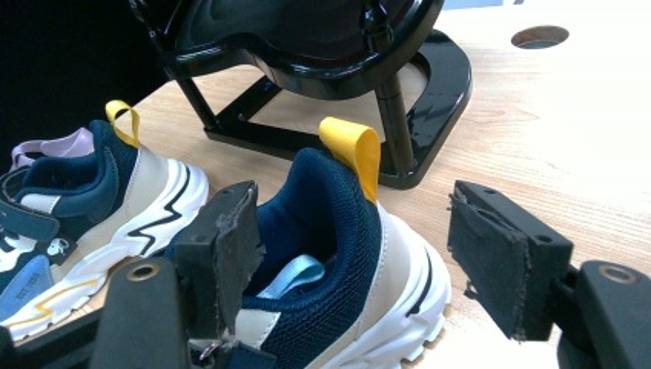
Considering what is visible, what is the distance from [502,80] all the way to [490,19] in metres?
0.136

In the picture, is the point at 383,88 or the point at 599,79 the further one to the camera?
the point at 599,79

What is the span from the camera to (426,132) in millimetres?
267

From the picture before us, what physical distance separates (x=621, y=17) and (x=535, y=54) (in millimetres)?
87

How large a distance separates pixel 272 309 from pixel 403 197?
153mm

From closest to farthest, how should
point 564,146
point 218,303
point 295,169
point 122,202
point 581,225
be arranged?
point 218,303, point 295,169, point 581,225, point 564,146, point 122,202

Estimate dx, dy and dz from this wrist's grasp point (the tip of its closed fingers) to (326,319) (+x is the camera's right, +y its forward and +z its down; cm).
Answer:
(-0.8, 0.9, 4.0)

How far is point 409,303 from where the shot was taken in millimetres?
153

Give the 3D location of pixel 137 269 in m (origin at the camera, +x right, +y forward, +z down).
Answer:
(-0.037, 0.067, 0.017)

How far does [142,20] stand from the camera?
1.030 feet

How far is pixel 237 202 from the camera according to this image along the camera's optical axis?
89 mm

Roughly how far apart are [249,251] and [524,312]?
6.8 centimetres

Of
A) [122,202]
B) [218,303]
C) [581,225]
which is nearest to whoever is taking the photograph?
[218,303]

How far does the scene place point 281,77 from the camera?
218 millimetres

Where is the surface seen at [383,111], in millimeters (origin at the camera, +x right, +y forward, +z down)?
(38, 212, -47)

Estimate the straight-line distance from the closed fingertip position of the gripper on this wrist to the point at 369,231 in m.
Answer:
0.020

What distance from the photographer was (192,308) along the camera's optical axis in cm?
7.1

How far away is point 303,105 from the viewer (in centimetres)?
38.1

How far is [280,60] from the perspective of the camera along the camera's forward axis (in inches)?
8.45

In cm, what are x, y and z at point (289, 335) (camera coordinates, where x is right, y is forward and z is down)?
(-1.2, 11.7, 5.3)

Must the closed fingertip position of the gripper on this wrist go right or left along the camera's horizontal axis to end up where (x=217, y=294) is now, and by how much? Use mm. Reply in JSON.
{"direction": "left", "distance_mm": 32}

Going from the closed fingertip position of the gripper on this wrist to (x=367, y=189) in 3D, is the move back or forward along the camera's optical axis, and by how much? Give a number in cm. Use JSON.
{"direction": "forward", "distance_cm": 2.4}

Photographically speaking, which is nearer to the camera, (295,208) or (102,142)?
(295,208)

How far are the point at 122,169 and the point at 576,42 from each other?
41.0 centimetres

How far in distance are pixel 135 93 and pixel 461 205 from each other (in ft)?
2.177

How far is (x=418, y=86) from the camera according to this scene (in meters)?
0.336

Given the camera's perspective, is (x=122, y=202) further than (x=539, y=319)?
Yes
